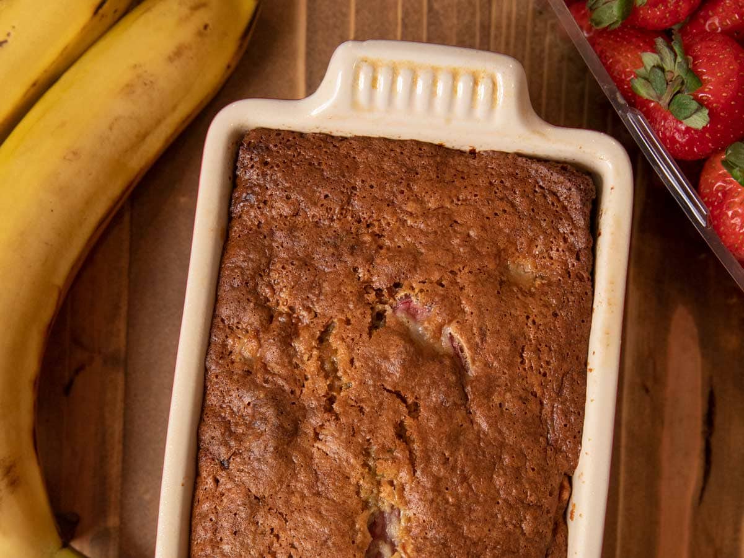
1. Straight-line distance, the ridged handle of baking dish at pixel (424,85) to the red strawberry at pixel (622,54), in cm? Answer in a sentence.
The estimated distance from the red strawberry at pixel (622,54) to the ridged handle of baking dish at pixel (424,85) is 7.3 cm.
2. Straight-line distance, the surface at (482,24) to the strawberry stem at pixel (671,82), in cm? Answer in a sentence.
The estimated distance from the strawberry stem at pixel (671,82) to the surface at (482,24) is 7.7 cm.
3. Straight-line distance, the surface at (287,408) to the surface at (714,121), in cm? Answer in a sentence.
The estimated distance from the surface at (714,121) to the surface at (287,408) is 16.6 cm.
4. How far is the strawberry stem at pixel (671,82) from where the picture was taken, in cm? Answer in a sentence.
In camera coordinates, the strawberry stem at pixel (671,82) has a depth of 36.2 cm.
5. What depth does the camera see the ridged handle of baking dish at, in cm? Answer in a sentence.
The ridged handle of baking dish lies at roughly 35.2 cm from the camera.
6. Camera-wise, the surface at (287,408) or the surface at (482,24), which is closer? Answer in a sentence.
In the comparison between the surface at (287,408) and the surface at (482,24), the closer to the camera is the surface at (287,408).
7. What's the z-distance of the red strawberry at pixel (622,54) from the camera, in cm? Answer in a sentence.
The red strawberry at pixel (622,54) sits 37.5 cm from the camera.
